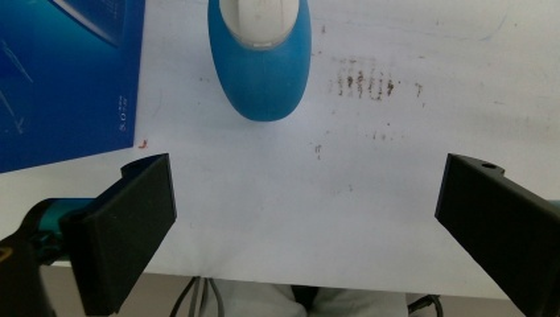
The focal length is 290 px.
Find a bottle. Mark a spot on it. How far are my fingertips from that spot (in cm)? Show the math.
Where the fingertips would meet: at (304, 177), depth ≈ 11.4 cm
Bottle: at (260, 62), depth ≈ 13.3 cm
Forward = object depth − fingertip depth = 13.3 − 11.4 = 1.9 cm
Right of the fingertips ≈ -1.9 cm
Down from the fingertips ≈ -5.2 cm
Distance = √(forward² + right² + down²) = √(1.9² + (-1.9)² + (-5.2)²) = 5.9 cm
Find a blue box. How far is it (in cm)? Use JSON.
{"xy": [62, 79], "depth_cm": 18.7}
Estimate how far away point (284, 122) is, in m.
0.313
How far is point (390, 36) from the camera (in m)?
0.307
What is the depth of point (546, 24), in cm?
31.7
